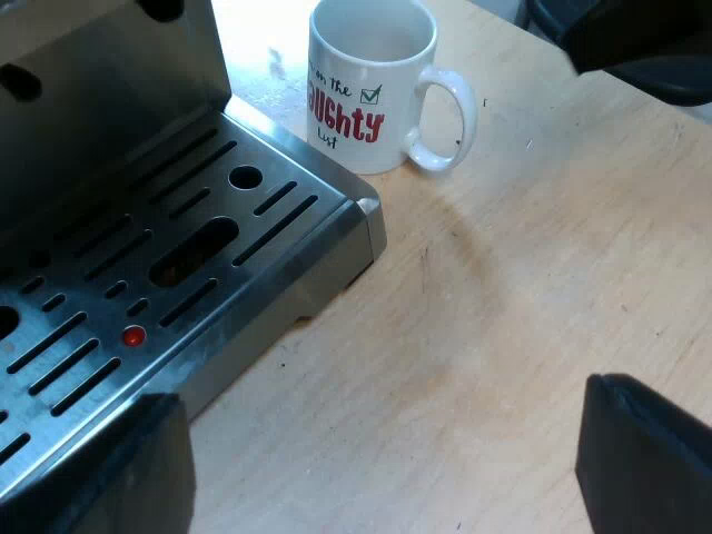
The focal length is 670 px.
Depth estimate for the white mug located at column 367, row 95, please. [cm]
approx. 41.5 cm
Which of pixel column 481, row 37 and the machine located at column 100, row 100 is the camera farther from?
pixel column 481, row 37
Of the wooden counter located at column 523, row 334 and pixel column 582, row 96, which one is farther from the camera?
pixel column 582, row 96
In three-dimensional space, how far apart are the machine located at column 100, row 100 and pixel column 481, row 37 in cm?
approx. 35.8 cm
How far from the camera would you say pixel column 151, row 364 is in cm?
approx. 31.4 cm
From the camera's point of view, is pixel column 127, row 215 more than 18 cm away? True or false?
true
